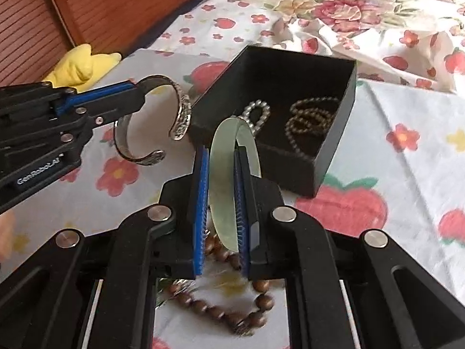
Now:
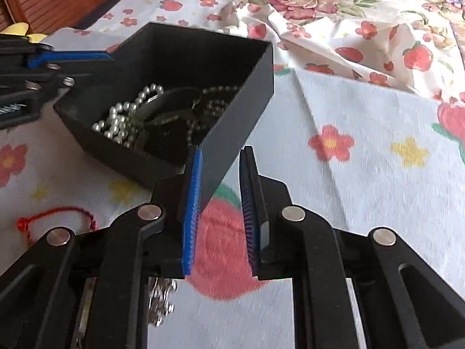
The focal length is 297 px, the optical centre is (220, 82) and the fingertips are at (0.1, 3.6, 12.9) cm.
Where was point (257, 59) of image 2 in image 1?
[349, 75]
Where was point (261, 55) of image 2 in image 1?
[352, 72]
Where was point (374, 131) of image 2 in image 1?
[433, 126]
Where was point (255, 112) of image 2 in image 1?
[345, 116]
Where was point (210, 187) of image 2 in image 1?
[320, 178]
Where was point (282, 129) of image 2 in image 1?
[365, 128]
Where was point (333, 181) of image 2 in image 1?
[408, 165]
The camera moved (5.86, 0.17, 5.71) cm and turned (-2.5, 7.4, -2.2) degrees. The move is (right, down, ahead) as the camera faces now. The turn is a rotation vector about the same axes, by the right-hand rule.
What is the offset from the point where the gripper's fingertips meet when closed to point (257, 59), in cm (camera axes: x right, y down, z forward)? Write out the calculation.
Match in image 1: (349, 75)
Lens distortion: too large to triangulate
Depth ≈ 23.4 cm
Right of the camera = (x - centre x) × depth / focal length = (257 - 220) × 23.4 / 297 = 2.9 cm
Down from the camera = (y - centre y) × depth / focal length = (59 - 82) × 23.4 / 297 = -1.8 cm
Offset = (right, down, depth) - fingertips = (2.9, -1.8, 23.4) - (0.1, 3.6, 12.9) = (2.8, -5.4, 10.5) cm
Is that point where the fingertips would close? no
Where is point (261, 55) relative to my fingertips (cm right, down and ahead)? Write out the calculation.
Match in image 1: (352, 72)
Lens distortion: too large to triangulate
Depth ≈ 22.9 cm
Right of the camera = (x - centre x) × depth / focal length = (261 - 220) × 22.9 / 297 = 3.2 cm
Down from the camera = (y - centre y) × depth / focal length = (55 - 82) × 22.9 / 297 = -2.1 cm
Offset = (right, down, depth) - fingertips = (3.2, -2.1, 22.9) - (0.1, 3.6, 12.9) = (3.1, -5.7, 10.0) cm
Is that point where the fingertips would close? no
